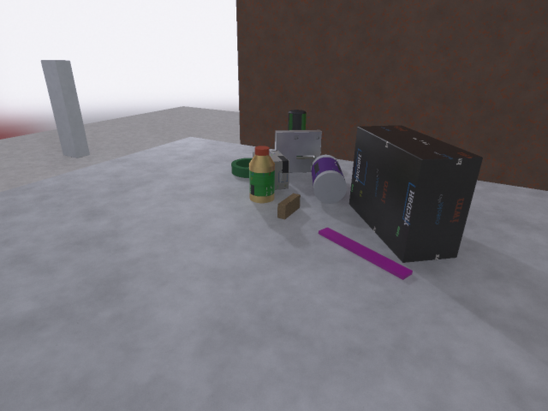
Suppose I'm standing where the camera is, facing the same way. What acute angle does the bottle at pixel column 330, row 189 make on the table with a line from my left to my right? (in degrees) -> 87 degrees
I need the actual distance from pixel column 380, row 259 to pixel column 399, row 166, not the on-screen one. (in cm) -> 14.3cm
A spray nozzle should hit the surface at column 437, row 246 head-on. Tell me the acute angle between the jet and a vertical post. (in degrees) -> 90 degrees
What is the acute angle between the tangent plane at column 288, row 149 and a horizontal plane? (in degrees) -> 90 degrees
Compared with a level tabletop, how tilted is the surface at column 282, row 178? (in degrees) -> 90 degrees
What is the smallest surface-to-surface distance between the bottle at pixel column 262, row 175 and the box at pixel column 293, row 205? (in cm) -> 5.0cm
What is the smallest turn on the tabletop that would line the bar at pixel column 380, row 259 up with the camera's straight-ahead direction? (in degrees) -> 38 degrees
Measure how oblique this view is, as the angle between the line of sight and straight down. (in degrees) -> 66 degrees
